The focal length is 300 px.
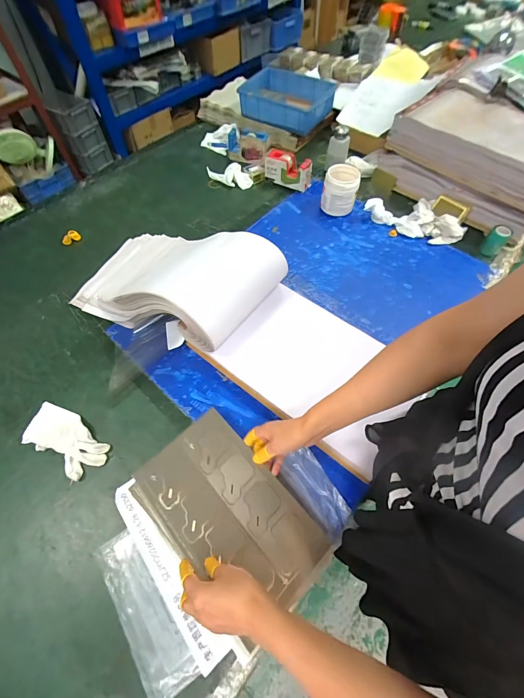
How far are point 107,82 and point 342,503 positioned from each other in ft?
7.321

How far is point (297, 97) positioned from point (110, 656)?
1471 millimetres

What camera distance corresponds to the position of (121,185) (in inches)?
37.91

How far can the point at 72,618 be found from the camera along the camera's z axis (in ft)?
1.506

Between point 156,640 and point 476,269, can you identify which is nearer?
point 156,640

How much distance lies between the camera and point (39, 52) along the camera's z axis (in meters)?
1.630

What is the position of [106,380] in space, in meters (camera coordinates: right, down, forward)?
(-0.329, 0.066, 0.645)

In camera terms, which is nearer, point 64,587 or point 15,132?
point 64,587

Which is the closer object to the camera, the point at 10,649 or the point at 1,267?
the point at 10,649

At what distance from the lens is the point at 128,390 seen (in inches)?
24.97

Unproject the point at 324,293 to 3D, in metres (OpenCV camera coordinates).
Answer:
(0.158, -0.142, 0.773)

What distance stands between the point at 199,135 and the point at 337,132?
485 mm

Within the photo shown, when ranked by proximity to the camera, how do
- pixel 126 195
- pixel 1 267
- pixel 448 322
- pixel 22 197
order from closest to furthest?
1. pixel 448 322
2. pixel 1 267
3. pixel 126 195
4. pixel 22 197

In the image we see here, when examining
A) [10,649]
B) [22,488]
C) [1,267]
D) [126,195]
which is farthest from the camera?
[126,195]

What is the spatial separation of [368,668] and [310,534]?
20.0 centimetres

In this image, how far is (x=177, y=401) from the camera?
2.049 feet

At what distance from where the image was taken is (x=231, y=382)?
649 millimetres

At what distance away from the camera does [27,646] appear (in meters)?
0.443

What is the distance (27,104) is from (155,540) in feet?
7.011

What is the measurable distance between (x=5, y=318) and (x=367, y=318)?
875 mm

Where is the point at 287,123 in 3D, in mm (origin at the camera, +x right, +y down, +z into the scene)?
(84, -731, 987)

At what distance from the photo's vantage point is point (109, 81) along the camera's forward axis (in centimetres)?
161.7

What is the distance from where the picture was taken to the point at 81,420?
588 millimetres
